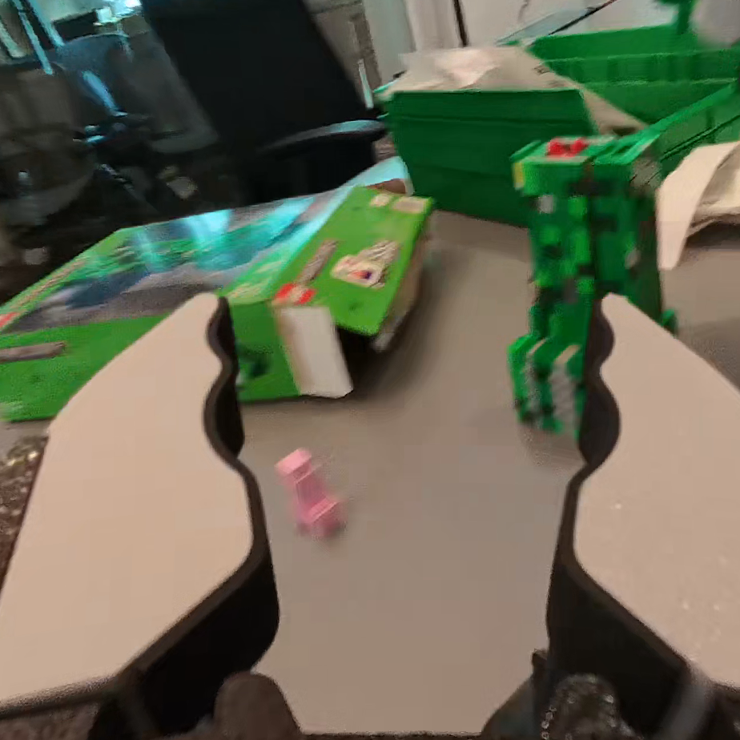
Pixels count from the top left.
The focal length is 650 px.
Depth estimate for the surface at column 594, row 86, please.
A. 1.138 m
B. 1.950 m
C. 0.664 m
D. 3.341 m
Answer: C
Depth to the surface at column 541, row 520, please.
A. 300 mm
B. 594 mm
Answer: A
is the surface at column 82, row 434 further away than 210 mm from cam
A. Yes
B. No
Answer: B
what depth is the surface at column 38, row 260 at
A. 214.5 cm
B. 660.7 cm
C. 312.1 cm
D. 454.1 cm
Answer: C
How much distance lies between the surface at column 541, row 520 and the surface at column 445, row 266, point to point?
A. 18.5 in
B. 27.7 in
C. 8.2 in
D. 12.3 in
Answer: D
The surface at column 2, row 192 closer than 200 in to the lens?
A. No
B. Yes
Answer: B
